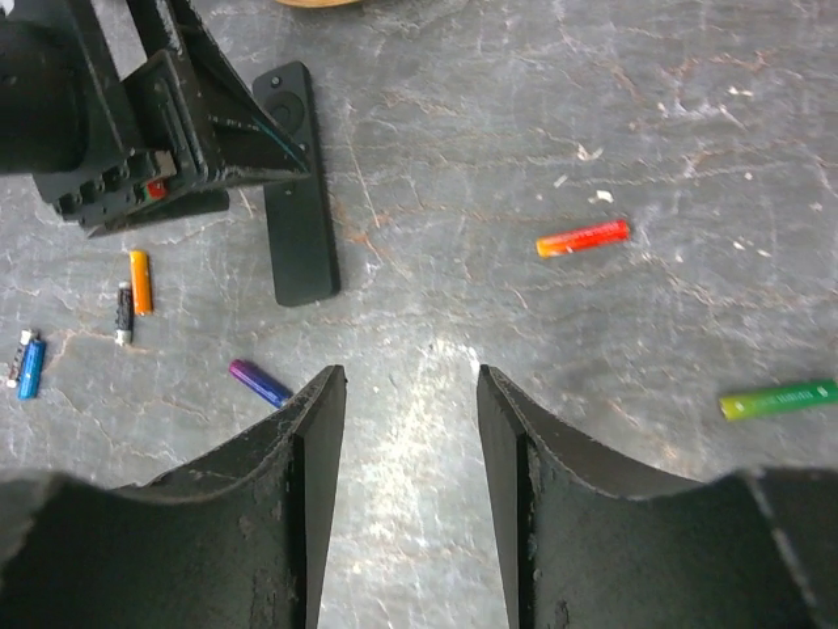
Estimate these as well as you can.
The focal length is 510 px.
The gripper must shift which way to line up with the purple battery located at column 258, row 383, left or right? Left.
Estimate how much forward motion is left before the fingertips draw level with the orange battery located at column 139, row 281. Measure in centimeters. 15.6cm.
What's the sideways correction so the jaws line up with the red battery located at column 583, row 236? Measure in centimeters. 8.4cm right.
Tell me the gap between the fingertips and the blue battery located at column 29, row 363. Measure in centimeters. 35.5cm.
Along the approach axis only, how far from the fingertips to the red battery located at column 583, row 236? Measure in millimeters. 104mm.
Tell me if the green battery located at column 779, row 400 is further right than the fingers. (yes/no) Yes.
